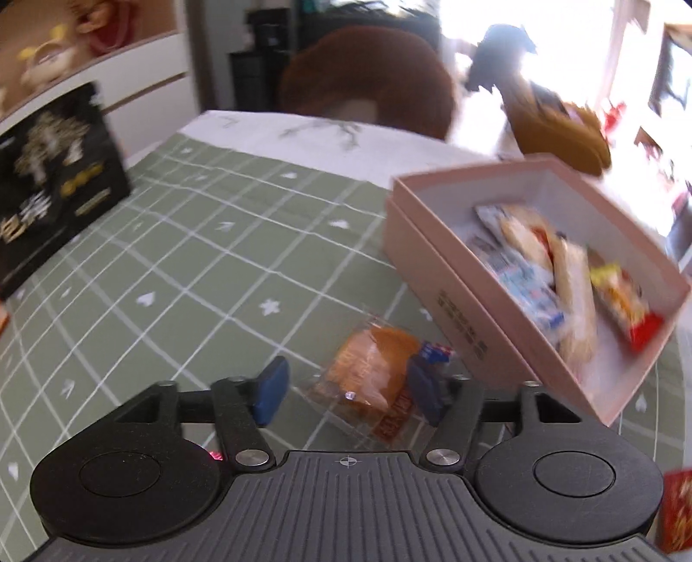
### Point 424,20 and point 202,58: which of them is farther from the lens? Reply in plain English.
It's point 202,58.

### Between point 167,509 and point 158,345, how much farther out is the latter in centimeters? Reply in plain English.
Roughly 15.9 centimetres farther from the camera.

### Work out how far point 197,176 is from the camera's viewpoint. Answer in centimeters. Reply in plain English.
The camera is 34.6 centimetres from point 197,176.

